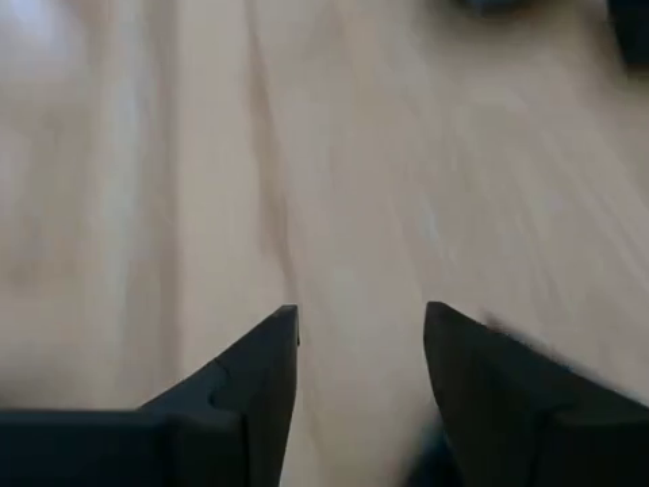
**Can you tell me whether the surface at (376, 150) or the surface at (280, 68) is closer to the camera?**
Pretty sure it's the surface at (376, 150).

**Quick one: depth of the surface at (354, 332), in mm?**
Looks like 162 mm.

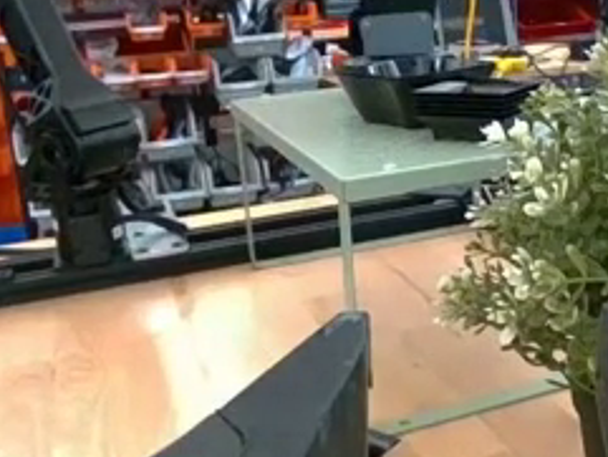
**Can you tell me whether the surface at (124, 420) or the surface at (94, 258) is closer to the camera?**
Pretty sure it's the surface at (124, 420).

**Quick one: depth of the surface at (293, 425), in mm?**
Looks like 73 mm.

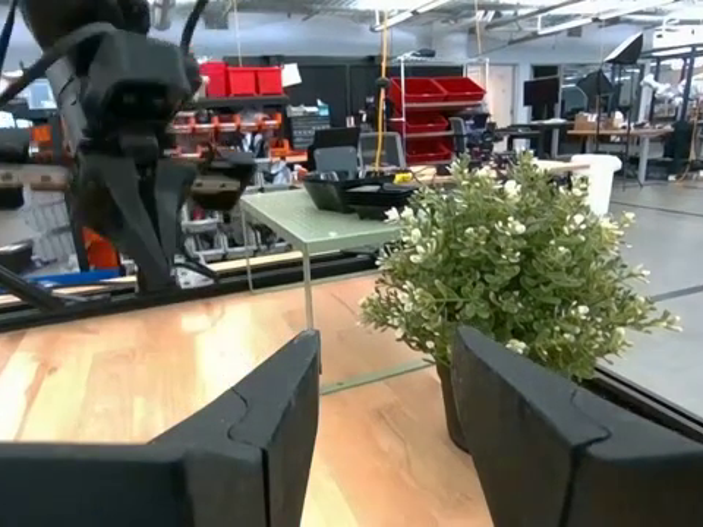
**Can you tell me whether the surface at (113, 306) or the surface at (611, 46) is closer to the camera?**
Pretty sure it's the surface at (113, 306).

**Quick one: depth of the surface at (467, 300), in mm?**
Looks like 290 mm.

